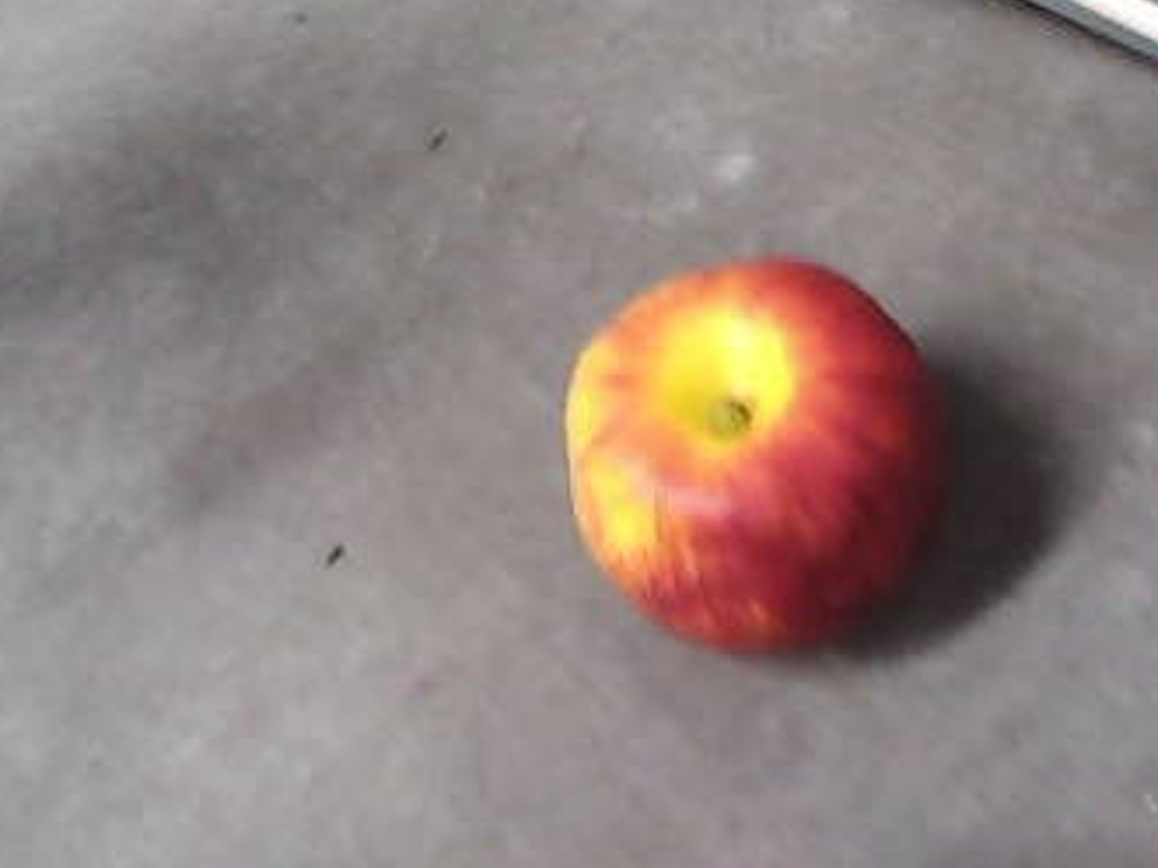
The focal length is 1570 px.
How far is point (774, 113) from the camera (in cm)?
39.2
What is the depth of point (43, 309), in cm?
43.5
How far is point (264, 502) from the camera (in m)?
0.38
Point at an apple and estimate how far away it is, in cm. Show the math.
Position in the image: (750, 411)
Edge pixels: (734, 262), (776, 645)
Size in pixels = sqrt((776 - 734)**2 + (645 - 262)**2) = 385 px
Physical size ~ 7.3 cm
Distance = focal length * physical size / size in pixels = 1570 * 7.3 / 385 = 29.8 cm
